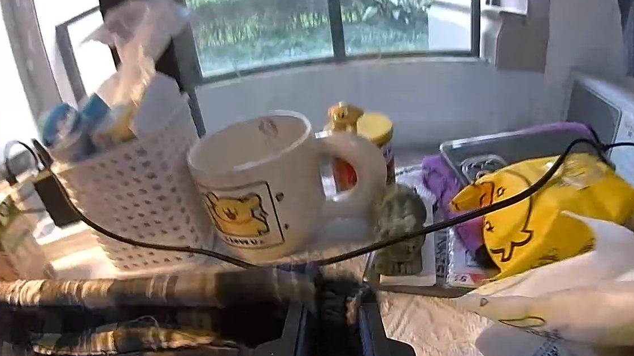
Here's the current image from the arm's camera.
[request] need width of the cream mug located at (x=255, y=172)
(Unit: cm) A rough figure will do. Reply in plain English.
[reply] roughly 12 cm
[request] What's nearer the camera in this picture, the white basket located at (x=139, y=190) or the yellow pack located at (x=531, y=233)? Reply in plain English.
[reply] The yellow pack is nearer the lens.
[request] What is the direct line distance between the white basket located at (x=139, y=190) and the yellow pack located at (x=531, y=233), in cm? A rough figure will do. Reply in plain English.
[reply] Somewhere around 24 cm.
